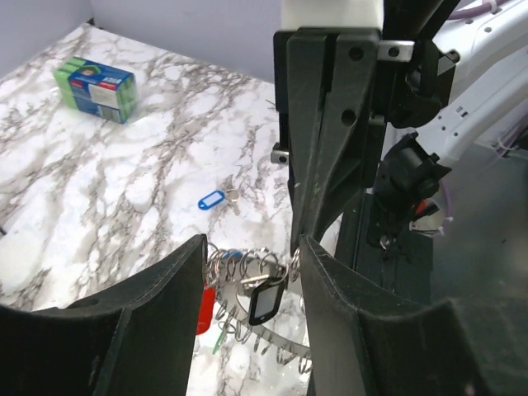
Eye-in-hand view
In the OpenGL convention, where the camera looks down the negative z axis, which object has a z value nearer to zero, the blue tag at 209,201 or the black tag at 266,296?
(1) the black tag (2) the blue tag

1

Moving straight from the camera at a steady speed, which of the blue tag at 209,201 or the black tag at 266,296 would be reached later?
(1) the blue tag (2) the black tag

1

